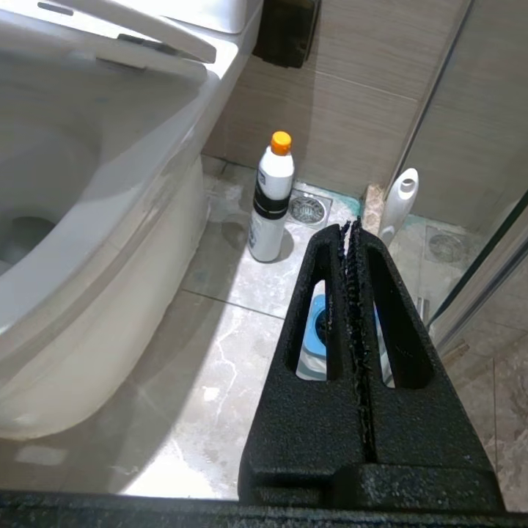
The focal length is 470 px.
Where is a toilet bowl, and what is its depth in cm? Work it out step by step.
Position in the image: (17, 204)
Endpoints: (42, 57), (42, 435)
Size in pixels = 435 - 57 = 378 px
Physical size ≈ 48.9 cm
Depth = focal length × physical size / size in pixels = 470 × 48.9 / 378 = 60.8 cm
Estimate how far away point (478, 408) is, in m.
0.812
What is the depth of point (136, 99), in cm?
52.8
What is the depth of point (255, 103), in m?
0.963
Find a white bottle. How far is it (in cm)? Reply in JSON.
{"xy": [277, 167], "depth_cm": 76.1}
